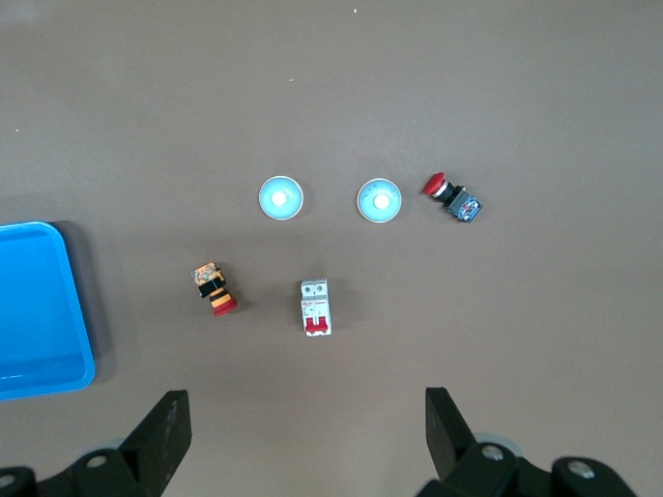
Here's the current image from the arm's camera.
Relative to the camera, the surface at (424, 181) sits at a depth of 58 centimetres.
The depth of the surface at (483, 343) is 62 centimetres.
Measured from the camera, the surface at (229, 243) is 60 centimetres away.
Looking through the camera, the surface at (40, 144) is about 58 centimetres away.
